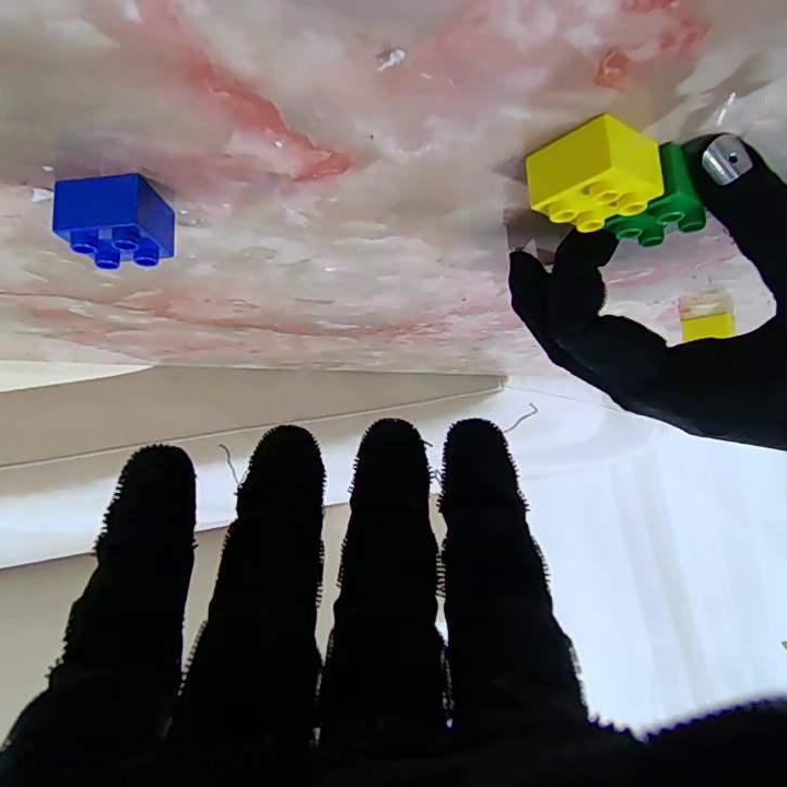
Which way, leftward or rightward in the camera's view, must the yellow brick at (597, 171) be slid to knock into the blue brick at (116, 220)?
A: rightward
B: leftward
B: leftward
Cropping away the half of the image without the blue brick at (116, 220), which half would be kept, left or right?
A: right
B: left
B: left
